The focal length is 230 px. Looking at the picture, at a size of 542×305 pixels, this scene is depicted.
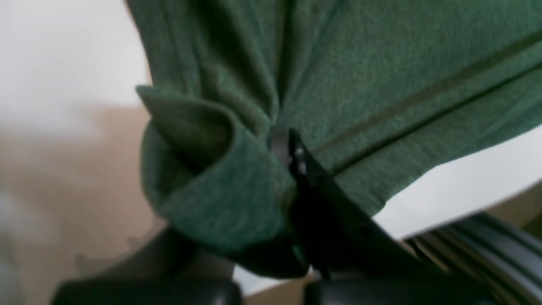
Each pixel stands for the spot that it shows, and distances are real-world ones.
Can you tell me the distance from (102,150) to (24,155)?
1.75 inches

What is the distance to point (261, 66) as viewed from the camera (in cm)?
12.3

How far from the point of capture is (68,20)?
0.12 m

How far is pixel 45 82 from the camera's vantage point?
4.93 inches

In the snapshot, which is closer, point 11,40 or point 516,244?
point 11,40

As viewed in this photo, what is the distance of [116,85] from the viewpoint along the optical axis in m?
0.13

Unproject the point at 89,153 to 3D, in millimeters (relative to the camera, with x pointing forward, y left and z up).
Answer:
(136, 111, 1)

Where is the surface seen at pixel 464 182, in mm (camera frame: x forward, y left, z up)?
(175, -145, -21)

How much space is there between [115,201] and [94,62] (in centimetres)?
8.2

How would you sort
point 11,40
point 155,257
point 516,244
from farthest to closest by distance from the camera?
point 516,244 > point 11,40 > point 155,257

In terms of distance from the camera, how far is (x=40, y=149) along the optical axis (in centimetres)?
13.3

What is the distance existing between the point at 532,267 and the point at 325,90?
261 mm

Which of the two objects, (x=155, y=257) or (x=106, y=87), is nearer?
(x=155, y=257)

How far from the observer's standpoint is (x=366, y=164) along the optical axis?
147mm

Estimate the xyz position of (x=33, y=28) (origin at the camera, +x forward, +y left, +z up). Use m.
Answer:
(0.120, 0.130, 0.068)

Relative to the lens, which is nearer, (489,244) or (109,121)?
(109,121)

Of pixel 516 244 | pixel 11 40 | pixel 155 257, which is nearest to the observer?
pixel 155 257

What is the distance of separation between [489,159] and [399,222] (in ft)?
0.27

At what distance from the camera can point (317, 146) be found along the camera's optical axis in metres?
0.14

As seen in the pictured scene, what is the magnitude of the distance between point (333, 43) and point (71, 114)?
156 millimetres

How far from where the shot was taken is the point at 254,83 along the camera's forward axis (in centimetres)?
12.5

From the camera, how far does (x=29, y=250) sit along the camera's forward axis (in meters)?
0.14

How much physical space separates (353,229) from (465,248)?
0.28 metres
